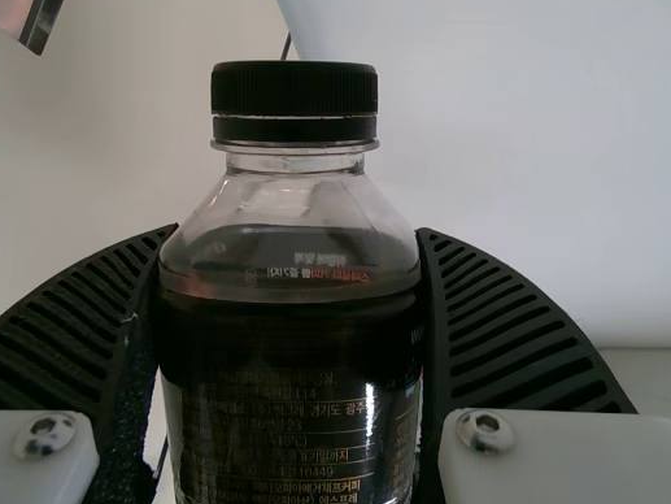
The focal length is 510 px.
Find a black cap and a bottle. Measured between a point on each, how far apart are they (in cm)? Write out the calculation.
Black cap: at (264, 100), depth ≈ 9.9 cm
Bottle: at (287, 317), depth ≈ 9.2 cm
Gap across the image ≈ 4.1 cm
Depth gap = 9.9 − 9.2 = 0.7 cm
Total distance = √(gap across the image² + depth gap²) = √(4.1² + 0.7²) = 4.2 cm
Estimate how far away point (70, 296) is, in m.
0.10
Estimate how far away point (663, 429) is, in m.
0.07
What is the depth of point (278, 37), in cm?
60.8
